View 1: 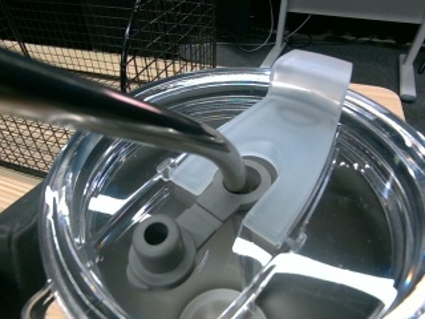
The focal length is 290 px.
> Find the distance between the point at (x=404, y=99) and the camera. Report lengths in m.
Approximately 1.54 m.
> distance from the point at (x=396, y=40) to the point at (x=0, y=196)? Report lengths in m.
Approximately 2.43 m.
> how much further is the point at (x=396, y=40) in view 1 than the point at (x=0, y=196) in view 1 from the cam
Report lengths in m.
Approximately 1.74 m.
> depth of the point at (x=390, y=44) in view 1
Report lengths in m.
Approximately 2.00 m.
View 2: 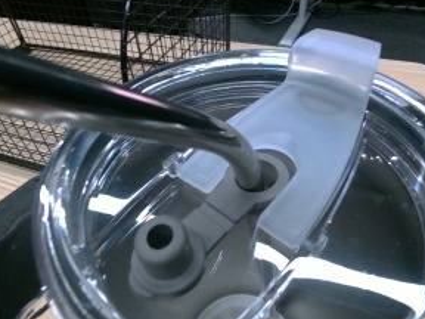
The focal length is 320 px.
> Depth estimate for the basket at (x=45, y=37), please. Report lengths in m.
Approximately 0.48 m.
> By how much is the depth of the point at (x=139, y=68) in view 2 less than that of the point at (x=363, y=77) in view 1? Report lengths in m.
1.30 m.
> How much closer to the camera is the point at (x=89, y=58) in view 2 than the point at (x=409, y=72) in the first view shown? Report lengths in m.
1.24 m.
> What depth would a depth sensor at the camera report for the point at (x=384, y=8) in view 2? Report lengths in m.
Approximately 1.97 m.
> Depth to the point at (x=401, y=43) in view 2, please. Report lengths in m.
Approximately 1.67 m.
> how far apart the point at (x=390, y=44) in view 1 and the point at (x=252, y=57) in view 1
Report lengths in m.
Approximately 0.98 m.
